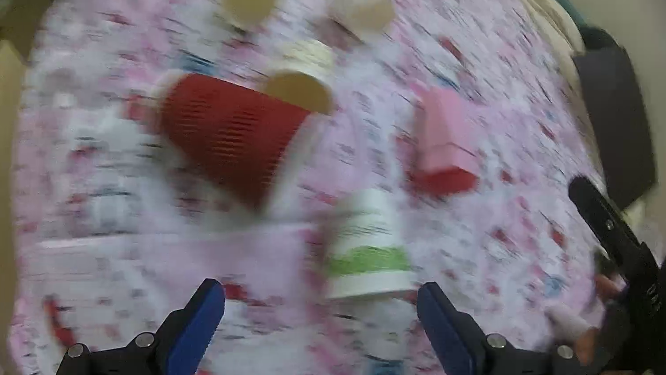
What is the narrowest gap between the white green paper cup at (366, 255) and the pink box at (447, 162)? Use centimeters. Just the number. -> 7.0
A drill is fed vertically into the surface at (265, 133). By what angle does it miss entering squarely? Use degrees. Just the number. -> 20
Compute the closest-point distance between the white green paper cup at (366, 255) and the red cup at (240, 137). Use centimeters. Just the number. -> 5.5
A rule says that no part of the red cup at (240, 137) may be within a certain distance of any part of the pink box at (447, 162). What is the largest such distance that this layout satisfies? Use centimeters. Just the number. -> 13.4
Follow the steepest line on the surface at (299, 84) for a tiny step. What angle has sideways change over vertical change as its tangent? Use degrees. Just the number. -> 23
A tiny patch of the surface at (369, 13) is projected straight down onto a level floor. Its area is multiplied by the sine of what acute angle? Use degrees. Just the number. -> 15
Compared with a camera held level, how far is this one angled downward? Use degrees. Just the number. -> 63
